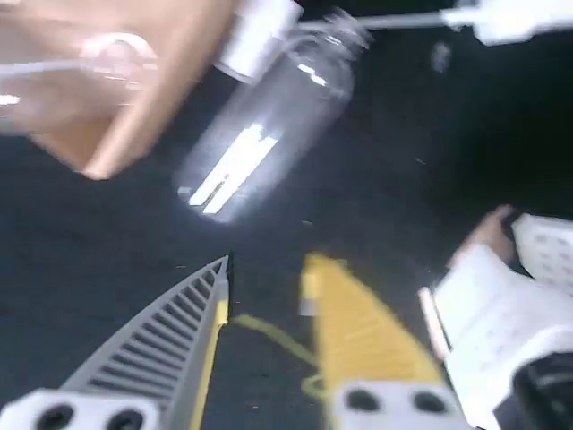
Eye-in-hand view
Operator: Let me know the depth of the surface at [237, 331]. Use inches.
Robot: 11.2
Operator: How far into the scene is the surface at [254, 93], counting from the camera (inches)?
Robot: 9.1
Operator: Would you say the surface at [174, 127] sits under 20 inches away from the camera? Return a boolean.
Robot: True
